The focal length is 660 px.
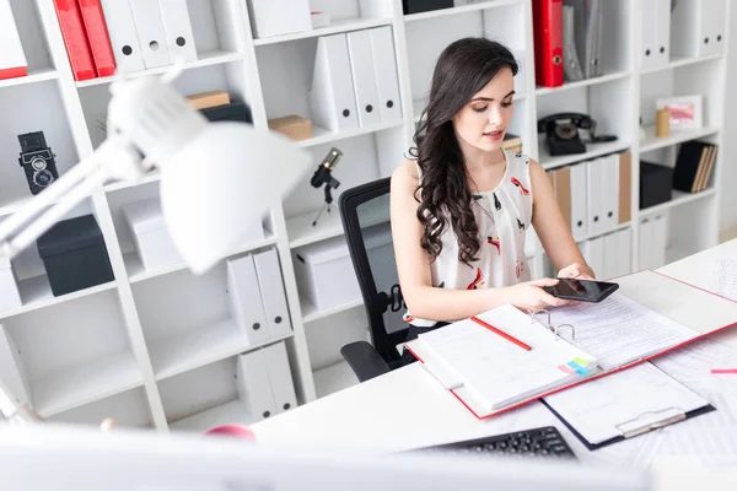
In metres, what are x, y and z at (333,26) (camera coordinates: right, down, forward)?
(-0.13, -0.78, 2.37)

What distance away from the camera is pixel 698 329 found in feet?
4.63

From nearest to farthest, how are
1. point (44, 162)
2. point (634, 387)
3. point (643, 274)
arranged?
point (634, 387) < point (643, 274) < point (44, 162)

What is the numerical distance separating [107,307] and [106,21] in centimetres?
109

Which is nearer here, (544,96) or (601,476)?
(601,476)

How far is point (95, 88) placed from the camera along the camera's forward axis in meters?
2.34

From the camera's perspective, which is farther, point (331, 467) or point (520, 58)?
point (520, 58)

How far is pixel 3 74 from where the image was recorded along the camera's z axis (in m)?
1.97

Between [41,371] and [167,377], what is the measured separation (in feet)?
1.52

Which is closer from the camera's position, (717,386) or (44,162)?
(717,386)

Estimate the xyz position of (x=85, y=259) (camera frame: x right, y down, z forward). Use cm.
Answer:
(-94, 5, 220)

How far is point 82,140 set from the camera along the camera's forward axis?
210 cm

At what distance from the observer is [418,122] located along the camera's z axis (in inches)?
104

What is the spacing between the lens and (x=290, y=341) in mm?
2713

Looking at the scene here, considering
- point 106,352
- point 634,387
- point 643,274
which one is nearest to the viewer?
point 634,387

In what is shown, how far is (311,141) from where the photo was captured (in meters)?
2.41

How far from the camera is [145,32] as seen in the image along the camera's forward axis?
81.7 inches

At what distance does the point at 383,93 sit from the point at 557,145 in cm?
94

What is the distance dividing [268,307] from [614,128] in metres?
1.86

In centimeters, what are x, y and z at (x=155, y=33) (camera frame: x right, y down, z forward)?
(-67, -67, 209)

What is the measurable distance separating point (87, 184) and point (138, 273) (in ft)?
5.80

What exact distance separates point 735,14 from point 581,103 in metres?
0.95

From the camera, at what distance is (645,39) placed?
9.59ft
